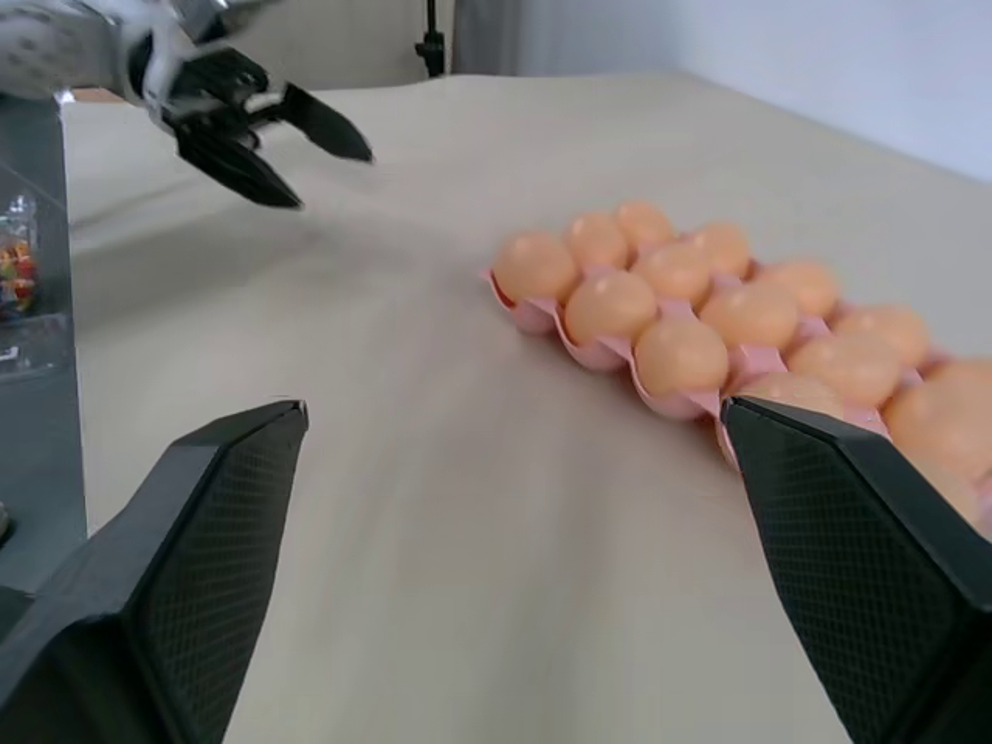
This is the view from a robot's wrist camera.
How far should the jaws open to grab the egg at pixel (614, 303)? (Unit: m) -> About 0.03 metres across.
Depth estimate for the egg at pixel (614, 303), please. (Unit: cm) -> Roughly 28 centimetres from the viewpoint.
